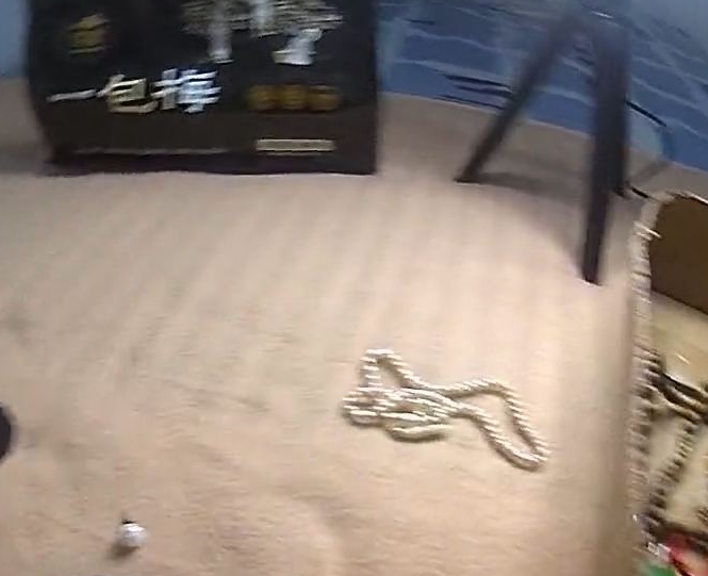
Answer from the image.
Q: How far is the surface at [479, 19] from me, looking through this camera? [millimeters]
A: 951
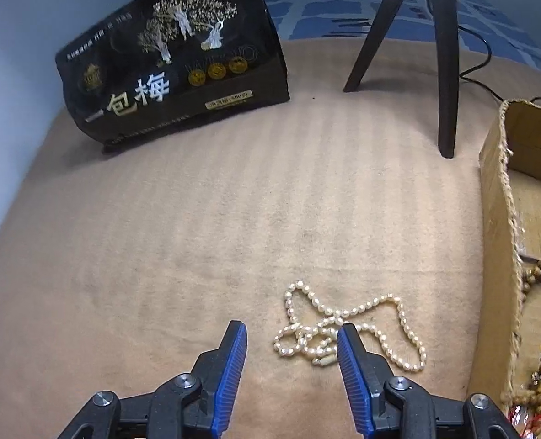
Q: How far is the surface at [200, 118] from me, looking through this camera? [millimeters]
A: 275
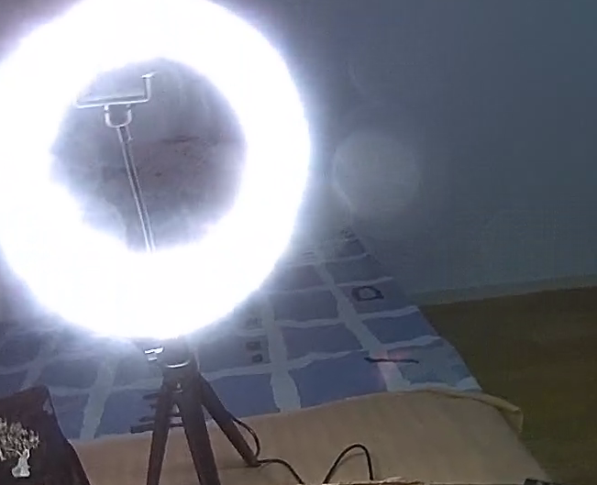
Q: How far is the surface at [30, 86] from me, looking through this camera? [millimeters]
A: 405
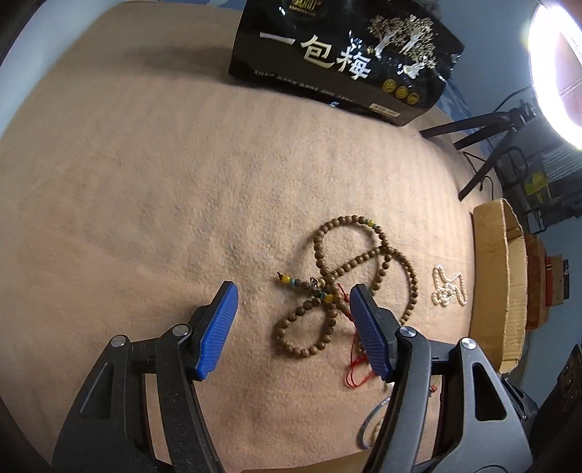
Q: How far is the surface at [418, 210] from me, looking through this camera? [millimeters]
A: 221
